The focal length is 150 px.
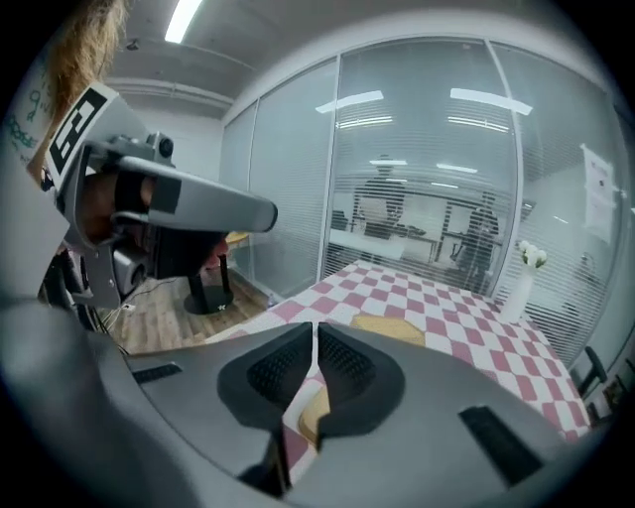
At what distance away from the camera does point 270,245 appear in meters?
1.468

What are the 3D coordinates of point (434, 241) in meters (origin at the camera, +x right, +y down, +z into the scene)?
(0.590, -0.045, 0.649)

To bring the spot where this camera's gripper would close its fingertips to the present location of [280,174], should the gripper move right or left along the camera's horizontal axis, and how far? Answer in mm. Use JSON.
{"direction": "left", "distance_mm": 327}

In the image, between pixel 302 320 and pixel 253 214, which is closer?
pixel 253 214

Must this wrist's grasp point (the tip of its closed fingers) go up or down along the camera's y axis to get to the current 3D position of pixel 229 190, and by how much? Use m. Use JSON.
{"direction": "up", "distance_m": 0.084}

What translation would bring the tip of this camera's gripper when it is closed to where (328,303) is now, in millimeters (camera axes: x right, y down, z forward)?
(41, 114, 350)

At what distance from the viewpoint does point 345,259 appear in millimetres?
987

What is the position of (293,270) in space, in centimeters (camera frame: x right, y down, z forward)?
(-22.2, 17.9, 132.0)

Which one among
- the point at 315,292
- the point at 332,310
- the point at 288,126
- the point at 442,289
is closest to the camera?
the point at 332,310

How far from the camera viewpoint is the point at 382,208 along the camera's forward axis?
0.786 meters

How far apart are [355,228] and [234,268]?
2.058 meters

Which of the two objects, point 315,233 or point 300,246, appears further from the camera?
point 300,246

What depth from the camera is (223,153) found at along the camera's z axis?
1.935 m

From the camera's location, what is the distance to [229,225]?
74mm

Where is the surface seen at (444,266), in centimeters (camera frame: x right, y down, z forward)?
(65.0, 8.2, 63.0)

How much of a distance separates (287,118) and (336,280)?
1422mm

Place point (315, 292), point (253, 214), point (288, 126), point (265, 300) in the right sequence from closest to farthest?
point (253, 214) → point (315, 292) → point (288, 126) → point (265, 300)

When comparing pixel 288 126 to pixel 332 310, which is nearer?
pixel 332 310

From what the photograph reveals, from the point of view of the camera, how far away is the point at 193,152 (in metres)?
1.780

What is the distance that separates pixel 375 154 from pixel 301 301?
0.855 meters

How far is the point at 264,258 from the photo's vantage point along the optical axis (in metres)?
1.586

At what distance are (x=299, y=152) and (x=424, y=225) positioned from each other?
1.025m

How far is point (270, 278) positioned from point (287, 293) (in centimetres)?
28.5

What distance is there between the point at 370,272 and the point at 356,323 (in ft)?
1.534

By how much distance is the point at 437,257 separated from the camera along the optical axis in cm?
65.1

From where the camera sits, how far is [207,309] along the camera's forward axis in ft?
4.062

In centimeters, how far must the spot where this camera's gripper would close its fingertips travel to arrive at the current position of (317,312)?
32.4
